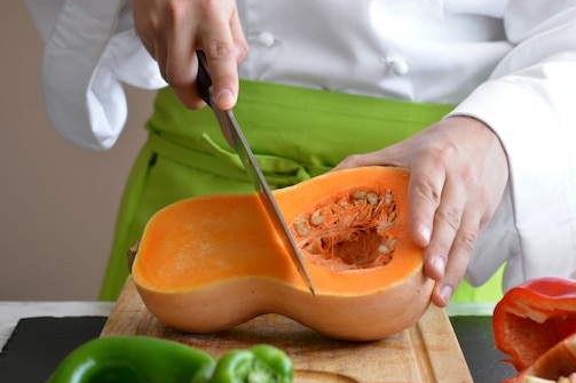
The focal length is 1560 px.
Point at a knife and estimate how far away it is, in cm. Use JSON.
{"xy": [250, 165], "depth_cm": 121.8}
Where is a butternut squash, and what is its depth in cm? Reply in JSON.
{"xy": [260, 270], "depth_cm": 121.1}
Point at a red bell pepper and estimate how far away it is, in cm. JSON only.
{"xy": [573, 311], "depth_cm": 110.4}
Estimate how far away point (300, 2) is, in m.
1.501
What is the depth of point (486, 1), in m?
1.526
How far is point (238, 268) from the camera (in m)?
1.213
